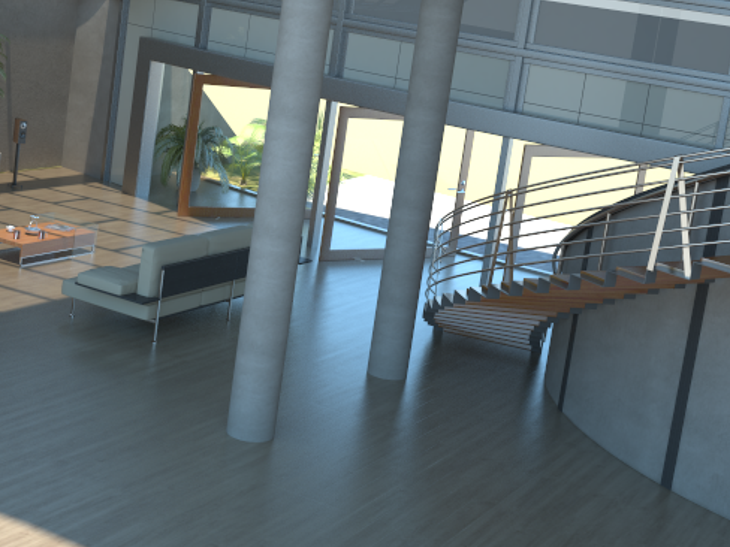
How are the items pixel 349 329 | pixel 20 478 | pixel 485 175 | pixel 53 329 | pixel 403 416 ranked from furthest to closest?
pixel 485 175
pixel 349 329
pixel 53 329
pixel 403 416
pixel 20 478

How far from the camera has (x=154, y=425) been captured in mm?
10463

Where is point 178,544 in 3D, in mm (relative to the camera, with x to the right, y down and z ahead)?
(-1178, 1708, 8532)

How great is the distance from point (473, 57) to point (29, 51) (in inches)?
280

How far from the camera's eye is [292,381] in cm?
1197

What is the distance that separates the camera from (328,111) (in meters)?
17.0

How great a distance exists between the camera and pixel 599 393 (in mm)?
11523

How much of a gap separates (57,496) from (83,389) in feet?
7.04

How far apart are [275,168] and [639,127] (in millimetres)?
6430

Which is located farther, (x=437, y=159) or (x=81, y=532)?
(x=437, y=159)

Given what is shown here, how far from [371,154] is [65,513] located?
8858mm

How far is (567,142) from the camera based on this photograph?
1514 centimetres

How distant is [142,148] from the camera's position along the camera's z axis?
18.9 m

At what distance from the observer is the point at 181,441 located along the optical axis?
1022cm

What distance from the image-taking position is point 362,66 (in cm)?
1669

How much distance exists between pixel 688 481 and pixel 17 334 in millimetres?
6029

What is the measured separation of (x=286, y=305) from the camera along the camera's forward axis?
403 inches

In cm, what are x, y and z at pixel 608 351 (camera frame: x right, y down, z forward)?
(207, 66, 1141)

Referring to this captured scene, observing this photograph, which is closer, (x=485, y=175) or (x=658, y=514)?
(x=658, y=514)

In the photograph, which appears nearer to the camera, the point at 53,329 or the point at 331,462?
the point at 331,462

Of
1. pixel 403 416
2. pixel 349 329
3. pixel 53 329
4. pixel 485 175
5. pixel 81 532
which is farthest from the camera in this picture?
pixel 485 175

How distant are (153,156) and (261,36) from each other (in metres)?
2.77

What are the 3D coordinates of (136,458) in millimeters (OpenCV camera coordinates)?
(-1662, 1338, 9778)
